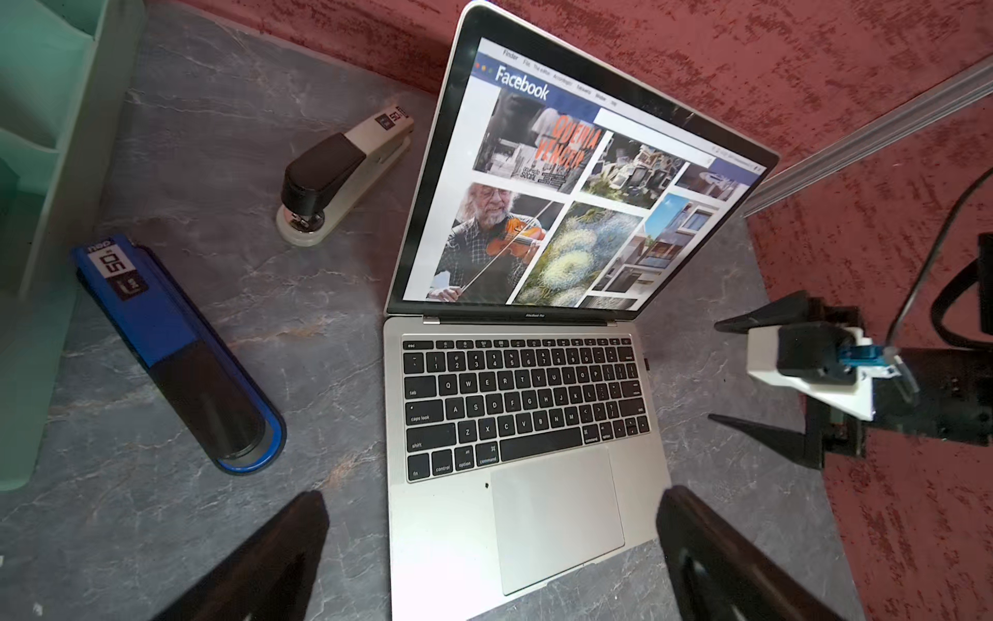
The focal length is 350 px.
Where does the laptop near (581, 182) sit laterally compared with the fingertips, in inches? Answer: Approximately 2.5 inches right.
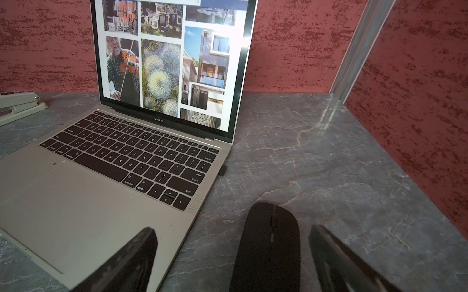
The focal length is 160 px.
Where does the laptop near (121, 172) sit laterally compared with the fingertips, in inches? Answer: Approximately 6.2 inches left.
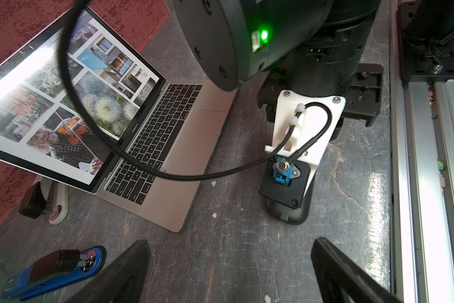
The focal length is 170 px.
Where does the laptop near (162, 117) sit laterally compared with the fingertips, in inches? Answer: Approximately 6.2 inches left.
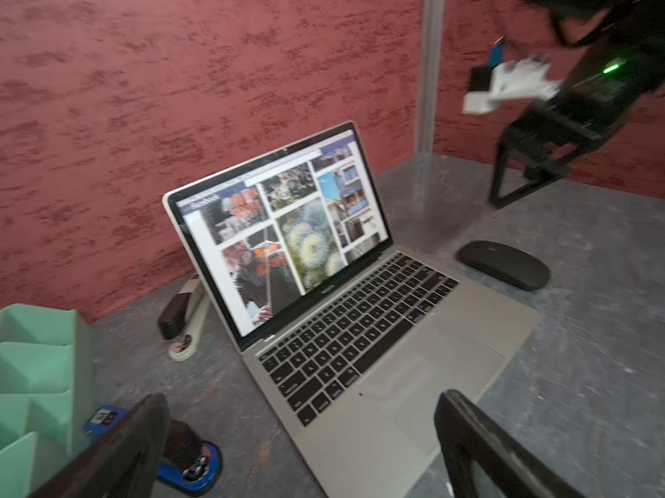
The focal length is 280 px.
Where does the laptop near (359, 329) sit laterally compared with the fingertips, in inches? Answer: Approximately 2.9 inches right.
